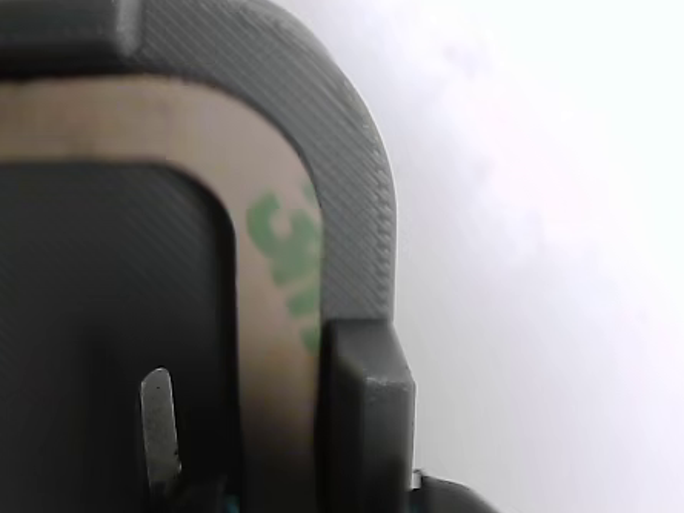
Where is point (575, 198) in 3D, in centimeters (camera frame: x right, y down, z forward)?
(4.3, -1.1, 19.3)

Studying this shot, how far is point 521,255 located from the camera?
19.6 cm

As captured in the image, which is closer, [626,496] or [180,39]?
[180,39]

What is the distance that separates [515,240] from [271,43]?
0.080 meters

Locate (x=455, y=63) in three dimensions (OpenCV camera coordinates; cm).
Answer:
(2.0, -3.4, 18.5)

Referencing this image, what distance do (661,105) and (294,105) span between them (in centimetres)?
8.8

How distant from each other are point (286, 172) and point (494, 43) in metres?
0.068

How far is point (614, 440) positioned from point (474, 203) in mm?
58

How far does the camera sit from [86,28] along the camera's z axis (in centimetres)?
11.0

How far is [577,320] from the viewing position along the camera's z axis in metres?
0.200

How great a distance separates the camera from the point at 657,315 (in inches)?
7.91

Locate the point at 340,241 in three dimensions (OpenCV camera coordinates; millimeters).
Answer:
(0, -2, 137)

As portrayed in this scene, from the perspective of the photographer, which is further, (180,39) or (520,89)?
(520,89)

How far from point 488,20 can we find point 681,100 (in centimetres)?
4.1

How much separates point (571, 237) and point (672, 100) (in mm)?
33

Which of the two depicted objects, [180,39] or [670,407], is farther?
[670,407]

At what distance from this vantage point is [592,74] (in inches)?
7.38

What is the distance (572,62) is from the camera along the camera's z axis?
18.7cm

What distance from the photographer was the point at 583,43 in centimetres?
18.6

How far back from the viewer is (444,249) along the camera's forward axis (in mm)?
194

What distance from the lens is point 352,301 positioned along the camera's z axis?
13.9cm
